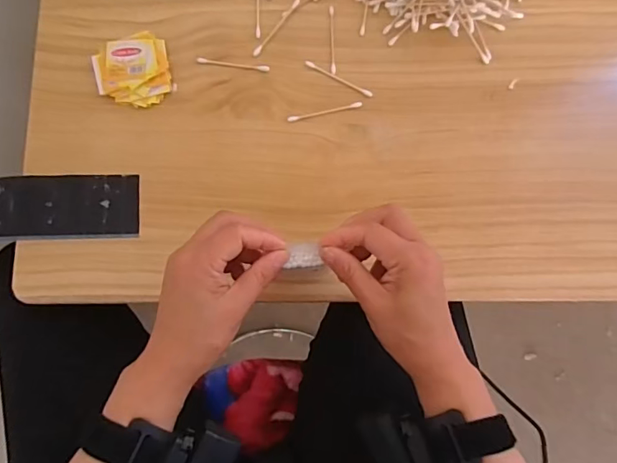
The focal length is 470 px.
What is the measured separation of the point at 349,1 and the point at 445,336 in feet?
1.105

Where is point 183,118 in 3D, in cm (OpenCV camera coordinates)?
(-12.1, -10.9, 45.1)

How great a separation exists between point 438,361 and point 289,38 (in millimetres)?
331

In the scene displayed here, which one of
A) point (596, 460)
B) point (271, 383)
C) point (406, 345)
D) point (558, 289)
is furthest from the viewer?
point (596, 460)

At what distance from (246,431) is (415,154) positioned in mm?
321

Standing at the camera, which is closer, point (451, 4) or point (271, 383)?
point (451, 4)

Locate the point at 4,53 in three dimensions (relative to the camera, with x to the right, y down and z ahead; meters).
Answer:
(-0.452, -0.263, 0.684)

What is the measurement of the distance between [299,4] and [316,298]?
0.947 ft

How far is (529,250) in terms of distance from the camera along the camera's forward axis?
1.440 ft

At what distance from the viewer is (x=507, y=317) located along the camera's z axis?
943 mm

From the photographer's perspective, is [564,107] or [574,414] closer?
[564,107]

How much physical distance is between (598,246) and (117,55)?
1.589 feet

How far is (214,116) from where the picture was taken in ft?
1.483

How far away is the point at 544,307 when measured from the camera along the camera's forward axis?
0.946 meters

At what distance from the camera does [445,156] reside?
45.0 centimetres

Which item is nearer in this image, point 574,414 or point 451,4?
point 451,4

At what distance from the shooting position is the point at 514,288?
0.432m

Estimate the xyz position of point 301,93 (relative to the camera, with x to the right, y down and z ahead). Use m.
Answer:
(-0.007, -0.134, 0.456)

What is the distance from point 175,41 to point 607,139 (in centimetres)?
42.8

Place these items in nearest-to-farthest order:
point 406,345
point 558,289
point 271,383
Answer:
point 406,345 < point 558,289 < point 271,383

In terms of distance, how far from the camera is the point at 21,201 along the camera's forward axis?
43.7 cm

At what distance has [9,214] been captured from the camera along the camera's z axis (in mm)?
434

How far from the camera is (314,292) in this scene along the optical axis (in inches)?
16.91
